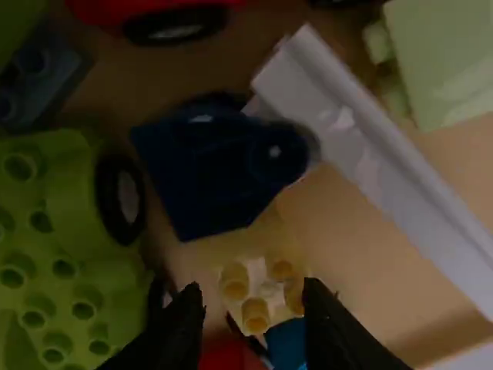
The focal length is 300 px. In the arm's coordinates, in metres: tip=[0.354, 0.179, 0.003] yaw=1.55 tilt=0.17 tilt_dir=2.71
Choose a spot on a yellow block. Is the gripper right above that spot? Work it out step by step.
Yellow block: pixel (269, 291)
Where the gripper would land: (253, 287)
Gap right in the image ≈ 0.006 m
Gap up in the image ≈ -0.002 m
Image right, in the arm's axes = (cos(yaw), sin(yaw)) = (cos(1.55), sin(1.55)) = (0.021, 1.000)
Image up, in the arm's axes = (-sin(yaw), cos(yaw)) = (-1.000, 0.021)
Move = gap right · image right + gap up · image up = 0.006 · (0.021, 1.000) + (-0.002) · (-1.000, 0.021) = (0.002, 0.006) m
Goal = tip + move = (0.354, 0.179) + (0.002, 0.006) = (0.356, 0.185) m
Distance to move = √(0.002² + 0.006²) = 0.006 m
Lined up (within 0.02 m)? 0.006 < 0.02, so yes
